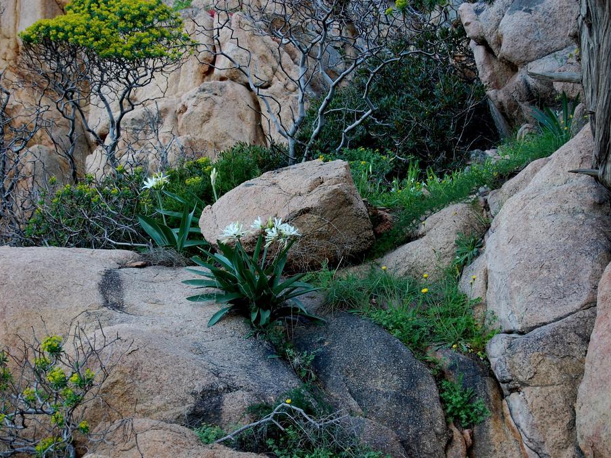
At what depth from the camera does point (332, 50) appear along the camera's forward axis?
13.2 metres

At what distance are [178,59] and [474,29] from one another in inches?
194

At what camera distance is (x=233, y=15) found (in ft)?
42.4

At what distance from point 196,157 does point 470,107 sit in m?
4.59

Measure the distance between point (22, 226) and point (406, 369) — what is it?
5.19 m

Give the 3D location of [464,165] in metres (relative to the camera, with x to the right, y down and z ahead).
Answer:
(2.33, -0.93, 9.50)

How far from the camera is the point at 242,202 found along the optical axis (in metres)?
6.35

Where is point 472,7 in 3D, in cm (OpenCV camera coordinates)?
(263, -348, 1018)

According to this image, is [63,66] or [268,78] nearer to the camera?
[63,66]

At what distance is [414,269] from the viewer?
6.02m

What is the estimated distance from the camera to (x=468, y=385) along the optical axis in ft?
15.7

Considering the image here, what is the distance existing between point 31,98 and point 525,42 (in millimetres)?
10974

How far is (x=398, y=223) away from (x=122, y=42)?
614 cm

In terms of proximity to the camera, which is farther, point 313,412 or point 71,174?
point 71,174

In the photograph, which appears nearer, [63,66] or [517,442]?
[517,442]

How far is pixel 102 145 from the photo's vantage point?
9.75 metres

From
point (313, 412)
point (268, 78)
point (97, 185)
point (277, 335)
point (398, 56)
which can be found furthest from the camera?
point (268, 78)

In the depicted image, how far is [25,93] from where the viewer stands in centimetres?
1483

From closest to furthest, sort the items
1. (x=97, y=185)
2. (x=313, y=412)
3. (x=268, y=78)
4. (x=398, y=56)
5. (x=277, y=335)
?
(x=313, y=412) → (x=277, y=335) → (x=97, y=185) → (x=398, y=56) → (x=268, y=78)

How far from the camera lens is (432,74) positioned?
10.4 meters

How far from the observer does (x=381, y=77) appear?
35.1ft

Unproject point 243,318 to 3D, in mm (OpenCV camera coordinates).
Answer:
(-509, 740, 5354)

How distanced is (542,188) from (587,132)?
2.29ft
